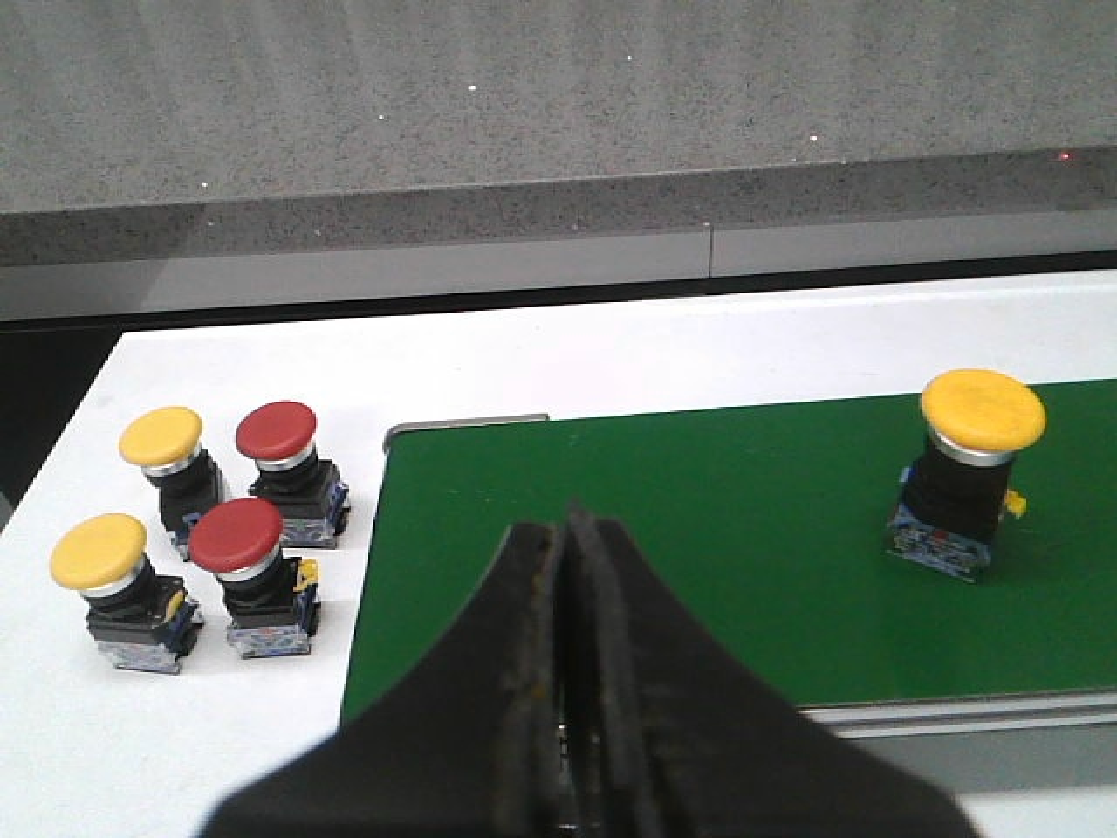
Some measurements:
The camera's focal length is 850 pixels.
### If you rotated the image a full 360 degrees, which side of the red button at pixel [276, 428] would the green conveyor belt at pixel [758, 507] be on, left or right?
right

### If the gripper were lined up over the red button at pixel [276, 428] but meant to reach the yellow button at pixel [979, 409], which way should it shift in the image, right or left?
right

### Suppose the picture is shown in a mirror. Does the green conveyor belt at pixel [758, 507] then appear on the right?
no

